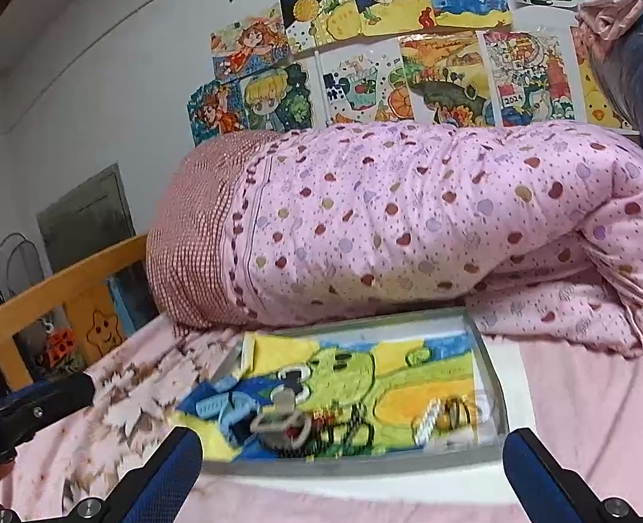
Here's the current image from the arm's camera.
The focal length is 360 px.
Tell me the distance from the viewpoint to the spot at pixel x=622, y=185.

11.8 inches

Where along the depth axis is the spot at pixel x=118, y=150, counting from the camera?

57.2 inches

Based on this photo, what's the distance between the spot at pixel x=118, y=150 and the spot at pixel x=64, y=390?

65.7 inches

